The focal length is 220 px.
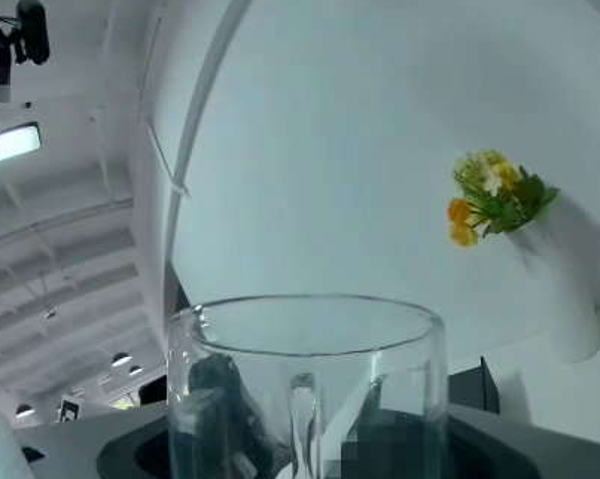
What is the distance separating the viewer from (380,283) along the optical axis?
1.806 ft

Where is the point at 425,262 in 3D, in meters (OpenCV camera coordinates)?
(0.280, 0.044, 0.461)

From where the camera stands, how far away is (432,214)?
0.434 metres

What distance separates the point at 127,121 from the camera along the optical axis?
1763mm

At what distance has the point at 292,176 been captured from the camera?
27.43 inches

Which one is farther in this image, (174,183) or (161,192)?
(161,192)

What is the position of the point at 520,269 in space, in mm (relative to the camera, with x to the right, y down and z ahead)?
(412, 38, 314)

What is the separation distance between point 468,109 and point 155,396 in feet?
4.255

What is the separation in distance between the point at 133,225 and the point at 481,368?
388.3 cm

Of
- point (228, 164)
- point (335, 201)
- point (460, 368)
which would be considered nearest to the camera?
point (460, 368)

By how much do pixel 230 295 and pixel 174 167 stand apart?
80.8 centimetres

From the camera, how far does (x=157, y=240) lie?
1964 millimetres

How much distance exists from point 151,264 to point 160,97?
1.983 metres

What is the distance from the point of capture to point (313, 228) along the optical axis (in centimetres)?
67.8

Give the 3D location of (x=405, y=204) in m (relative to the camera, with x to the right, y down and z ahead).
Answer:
(0.231, -0.083, 0.473)

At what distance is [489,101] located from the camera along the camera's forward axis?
31.2 centimetres

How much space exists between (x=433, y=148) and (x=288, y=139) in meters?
0.421

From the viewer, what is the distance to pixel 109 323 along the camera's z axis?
12.668ft

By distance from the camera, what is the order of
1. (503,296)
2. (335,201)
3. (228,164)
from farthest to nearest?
(228,164) → (335,201) → (503,296)

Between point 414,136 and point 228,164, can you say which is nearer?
point 414,136

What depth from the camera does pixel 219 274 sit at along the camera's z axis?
1228mm

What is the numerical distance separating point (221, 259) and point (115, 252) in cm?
317.6

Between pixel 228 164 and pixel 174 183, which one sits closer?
pixel 228 164
